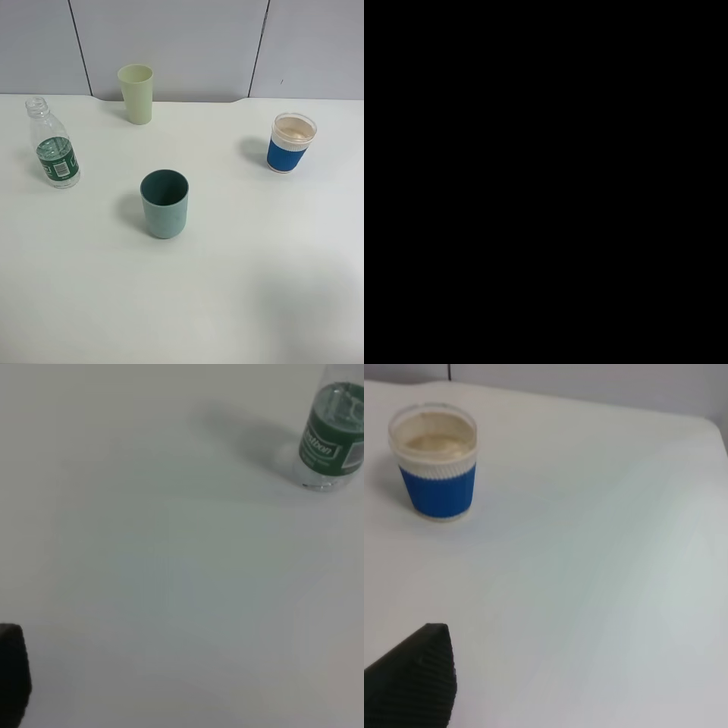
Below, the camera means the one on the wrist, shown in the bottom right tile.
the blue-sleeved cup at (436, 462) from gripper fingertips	0.254 metres
